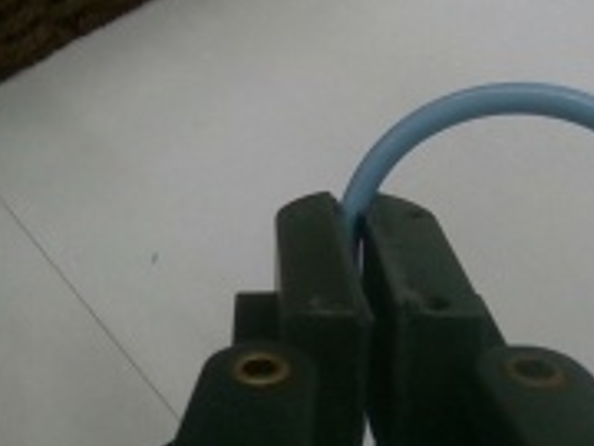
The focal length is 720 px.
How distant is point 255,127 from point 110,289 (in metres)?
0.082

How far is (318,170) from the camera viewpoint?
0.852 feet

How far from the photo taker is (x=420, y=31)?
0.296 meters

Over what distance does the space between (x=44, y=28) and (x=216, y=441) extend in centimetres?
26.7

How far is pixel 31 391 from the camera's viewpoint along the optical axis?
0.719 ft

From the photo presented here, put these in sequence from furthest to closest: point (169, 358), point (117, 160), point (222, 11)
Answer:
point (222, 11) → point (117, 160) → point (169, 358)

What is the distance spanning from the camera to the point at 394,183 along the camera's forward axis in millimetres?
254

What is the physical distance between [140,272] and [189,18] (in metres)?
0.125

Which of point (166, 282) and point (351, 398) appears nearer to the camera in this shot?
point (351, 398)

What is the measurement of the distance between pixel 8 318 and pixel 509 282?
16.3 centimetres

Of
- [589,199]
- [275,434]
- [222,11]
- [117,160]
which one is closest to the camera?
[275,434]

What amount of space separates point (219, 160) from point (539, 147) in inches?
4.57

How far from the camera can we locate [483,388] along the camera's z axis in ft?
0.231

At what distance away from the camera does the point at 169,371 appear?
220mm

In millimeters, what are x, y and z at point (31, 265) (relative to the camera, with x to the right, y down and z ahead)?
(-91, 15, 244)

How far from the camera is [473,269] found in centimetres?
23.4

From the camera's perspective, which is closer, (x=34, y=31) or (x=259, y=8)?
(x=34, y=31)

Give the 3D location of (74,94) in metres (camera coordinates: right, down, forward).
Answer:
(-0.090, -0.052, 0.288)

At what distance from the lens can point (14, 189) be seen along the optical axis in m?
0.262

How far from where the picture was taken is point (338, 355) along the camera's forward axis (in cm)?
7.7

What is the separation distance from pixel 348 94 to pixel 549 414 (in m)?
0.224

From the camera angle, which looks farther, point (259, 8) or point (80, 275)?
point (259, 8)

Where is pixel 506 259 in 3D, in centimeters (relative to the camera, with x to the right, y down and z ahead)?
(6.8, 1.2, 23.5)
